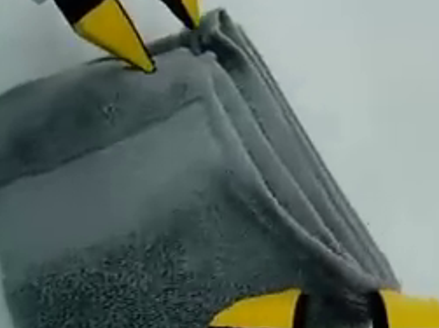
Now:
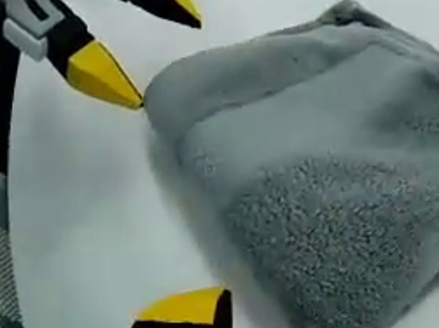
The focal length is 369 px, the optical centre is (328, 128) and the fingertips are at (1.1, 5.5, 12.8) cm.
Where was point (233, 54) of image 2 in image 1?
[46, 96]
